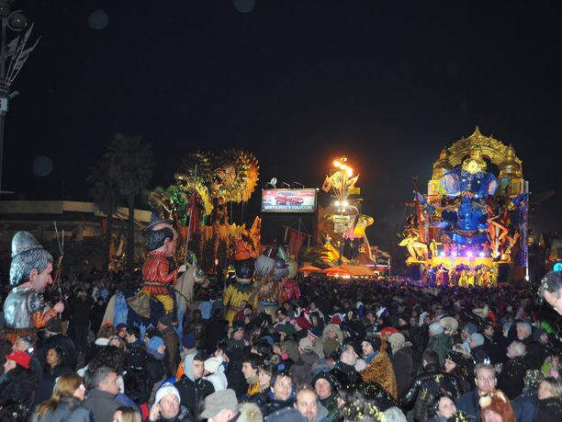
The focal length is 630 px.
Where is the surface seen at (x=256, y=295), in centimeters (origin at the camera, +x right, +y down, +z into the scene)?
(-60, 207, 1554)

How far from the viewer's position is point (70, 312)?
15131 mm

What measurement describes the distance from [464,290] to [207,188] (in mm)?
30586

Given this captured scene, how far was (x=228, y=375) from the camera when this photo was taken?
7187 millimetres

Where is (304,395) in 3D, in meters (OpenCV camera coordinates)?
(0.19, 1.50, 5.14)

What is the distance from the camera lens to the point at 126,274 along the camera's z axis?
2948cm

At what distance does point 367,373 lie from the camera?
7.27m

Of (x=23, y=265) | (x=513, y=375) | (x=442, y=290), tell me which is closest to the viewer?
(x=513, y=375)

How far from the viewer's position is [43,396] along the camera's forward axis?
6.26m

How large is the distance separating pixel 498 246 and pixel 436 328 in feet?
137

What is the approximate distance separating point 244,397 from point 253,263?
10136 mm

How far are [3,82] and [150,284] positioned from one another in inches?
488

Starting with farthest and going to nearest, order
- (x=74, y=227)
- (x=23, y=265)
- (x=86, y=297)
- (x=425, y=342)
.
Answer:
(x=74, y=227)
(x=86, y=297)
(x=425, y=342)
(x=23, y=265)

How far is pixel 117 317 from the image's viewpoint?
36.9 feet

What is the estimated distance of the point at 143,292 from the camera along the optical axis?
11.9 metres

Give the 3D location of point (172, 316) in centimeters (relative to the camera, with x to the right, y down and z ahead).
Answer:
(-203, 197, 1178)

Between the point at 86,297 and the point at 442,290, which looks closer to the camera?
the point at 86,297

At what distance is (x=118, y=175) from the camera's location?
39046 mm

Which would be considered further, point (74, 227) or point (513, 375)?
point (74, 227)

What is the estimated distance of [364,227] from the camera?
71268 millimetres

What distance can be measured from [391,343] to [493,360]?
5.86 feet

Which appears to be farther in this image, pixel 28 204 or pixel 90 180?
pixel 28 204

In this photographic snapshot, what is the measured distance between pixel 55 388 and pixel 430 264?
48.8 m
